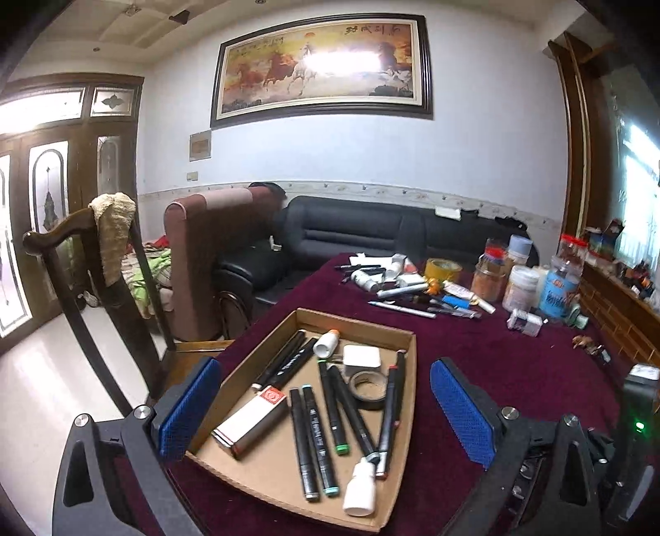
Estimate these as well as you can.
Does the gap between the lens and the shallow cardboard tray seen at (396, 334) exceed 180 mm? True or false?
true
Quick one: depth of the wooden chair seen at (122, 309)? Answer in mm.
about 465 mm
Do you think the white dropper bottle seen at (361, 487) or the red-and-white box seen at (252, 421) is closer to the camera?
the white dropper bottle
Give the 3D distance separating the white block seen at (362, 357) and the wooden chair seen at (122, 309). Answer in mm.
about 556 mm
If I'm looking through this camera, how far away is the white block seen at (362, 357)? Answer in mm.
about 340 mm
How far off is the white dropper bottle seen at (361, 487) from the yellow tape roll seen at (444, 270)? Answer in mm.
about 591 mm
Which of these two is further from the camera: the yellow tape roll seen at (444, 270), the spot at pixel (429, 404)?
the yellow tape roll seen at (444, 270)
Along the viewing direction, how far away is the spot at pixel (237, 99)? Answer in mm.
about 1693 mm
